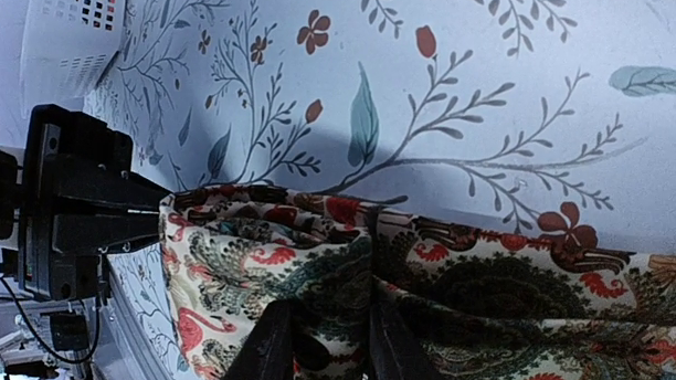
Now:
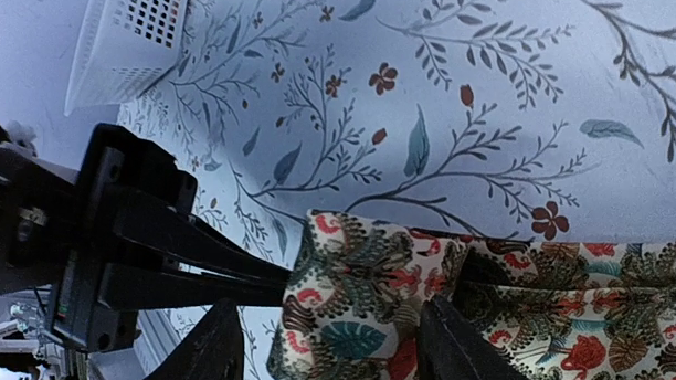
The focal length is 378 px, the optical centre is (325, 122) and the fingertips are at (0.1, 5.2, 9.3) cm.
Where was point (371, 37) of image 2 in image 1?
out of view
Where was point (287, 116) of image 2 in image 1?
[215, 94]
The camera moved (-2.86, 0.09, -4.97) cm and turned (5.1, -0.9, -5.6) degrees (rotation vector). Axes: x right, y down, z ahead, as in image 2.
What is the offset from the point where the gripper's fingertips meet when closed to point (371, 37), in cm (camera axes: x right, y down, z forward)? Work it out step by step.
Same point in image 1: out of view, so can't triangulate
Estimated depth ≈ 19.9 cm
Right of the camera = (x − centre x) × depth / focal length = (371 − 325) × 19.9 / 378 = 2.4 cm
Down from the camera = (y − centre y) × depth / focal length = (37 − 122) × 19.9 / 378 = -4.5 cm
Offset = (right, down, depth) − fingertips = (2.4, -4.5, 19.9) − (0.1, 5.2, 9.3) = (2.3, -9.7, 10.6) cm
Between the fingers? no
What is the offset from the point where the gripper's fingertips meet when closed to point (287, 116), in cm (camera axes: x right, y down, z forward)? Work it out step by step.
Same point in image 1: (215, 94)
Lens distortion: small
Corrected for the turn = (215, 94) rotated by (-5.1, 0.9, 5.6) degrees = (223, 117)
Shift in x = 223 − 287 = -64 px
Pixels from centre = 223 − 325 = -102 px
Depth = (focal length × move right − pixels from centre × move ahead) / shift = (378 × (-2.86) − (-102) × (-4.97)) / (-64) = (-1081.08 − 506.94) / (-64) = -1588.02 / (-64) = 24.8 cm
Right of the camera = (x − centre x) × depth / focal length = (287 − 325) × 24.8 / 378 = -2.5 cm
Down from the camera = (y − centre y) × depth / focal length = (116 − 122) × 24.8 / 378 = -0.4 cm
Offset = (right, down, depth) − fingertips = (-2.5, -0.4, 24.8) − (0.1, 5.2, 9.3) = (-2.6, -5.6, 15.5) cm
Between the fingers? no
